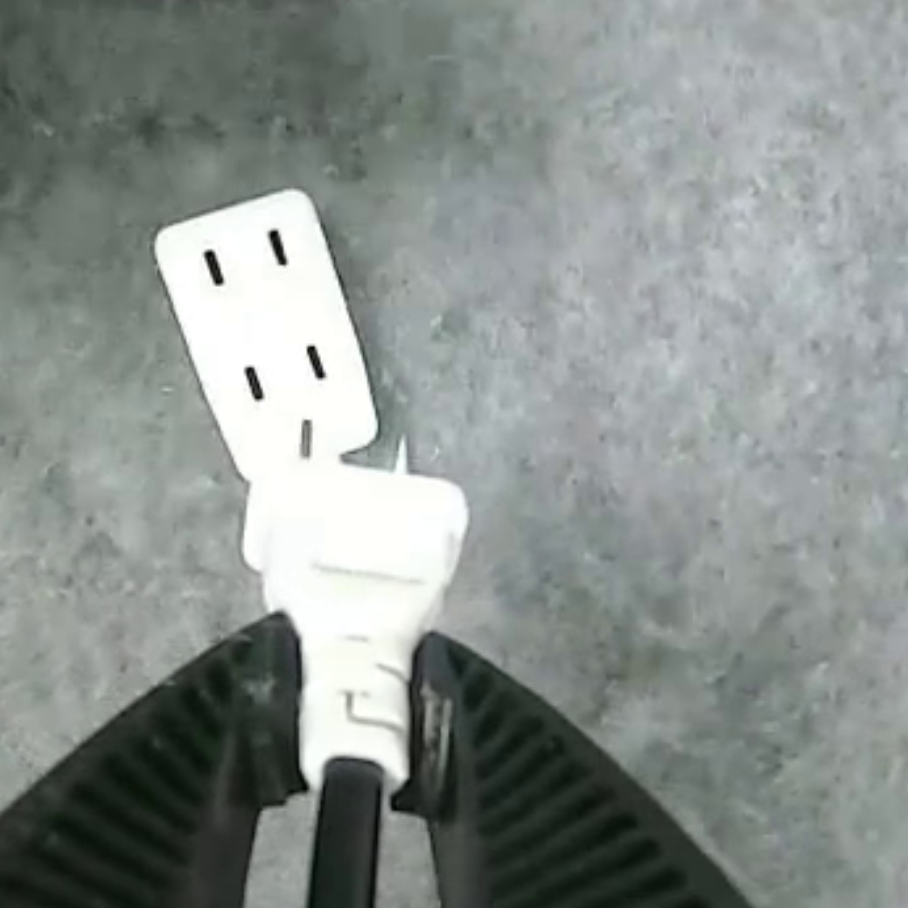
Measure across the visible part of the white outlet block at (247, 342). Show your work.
True size: about 3.2 cm
Edges: (193, 361), (347, 310)
Size in pixels = sqrt((347 - 193)^2 + (361 - 310)^2) = 162 px
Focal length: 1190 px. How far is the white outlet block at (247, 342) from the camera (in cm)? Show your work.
Distance = focal length * true size / size in pixels = 1190 * 3.2 / 162 = 23.5 cm
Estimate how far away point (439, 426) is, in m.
0.25
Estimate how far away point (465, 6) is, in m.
0.24
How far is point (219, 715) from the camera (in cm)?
11.4
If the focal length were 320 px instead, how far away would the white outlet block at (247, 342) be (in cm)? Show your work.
Distance = focal length * true size / size in pixels = 320 * 3.2 / 162 = 6.3 cm
